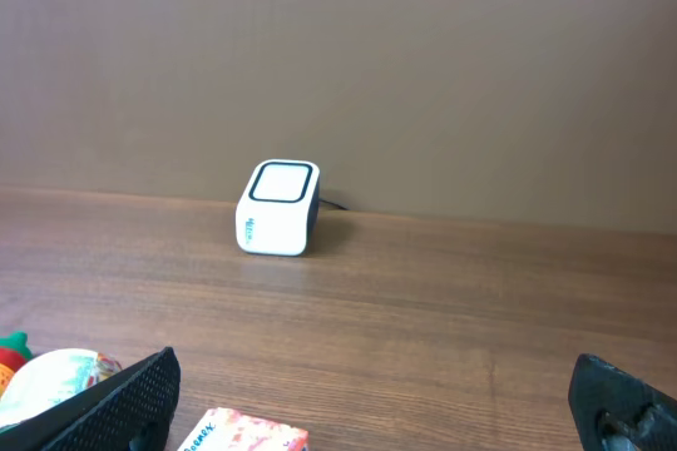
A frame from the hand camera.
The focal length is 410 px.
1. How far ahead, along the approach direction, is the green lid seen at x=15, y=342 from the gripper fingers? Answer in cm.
about 17.0 centimetres
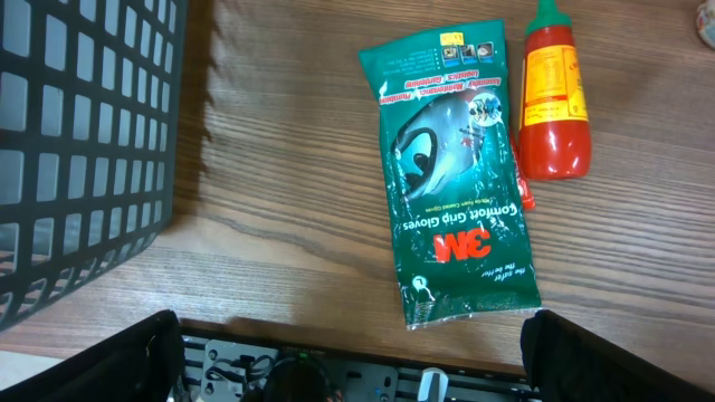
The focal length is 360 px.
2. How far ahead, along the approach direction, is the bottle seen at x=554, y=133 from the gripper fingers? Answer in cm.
about 24.7 centimetres
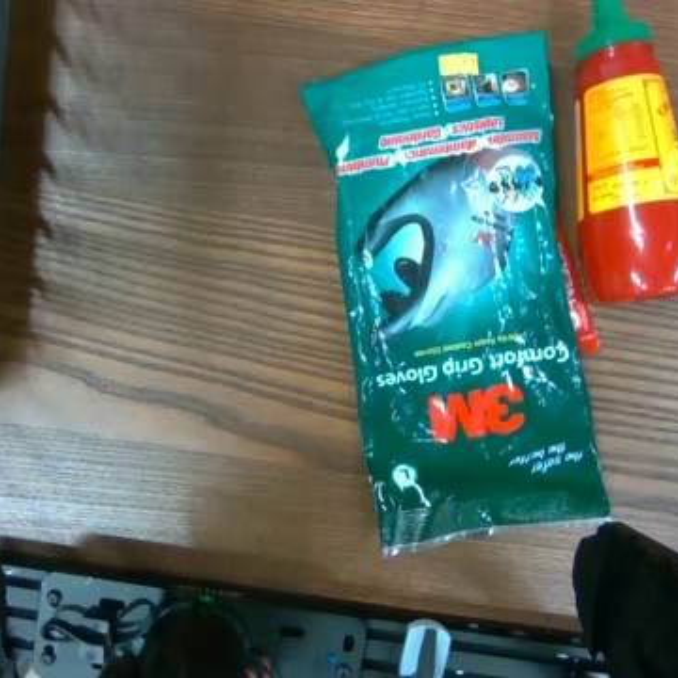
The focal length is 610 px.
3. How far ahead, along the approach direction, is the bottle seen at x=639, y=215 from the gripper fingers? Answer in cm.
about 24.7 centimetres
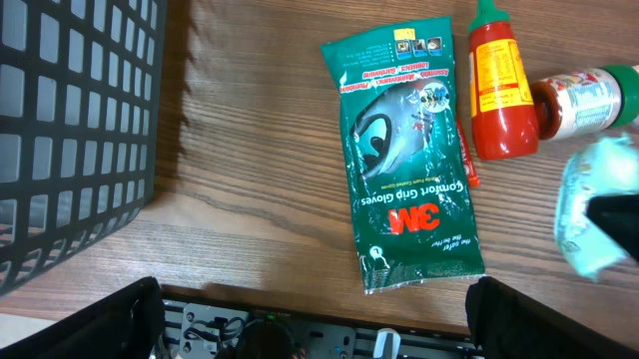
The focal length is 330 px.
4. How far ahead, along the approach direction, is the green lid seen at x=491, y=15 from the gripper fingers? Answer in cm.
about 30.5 centimetres
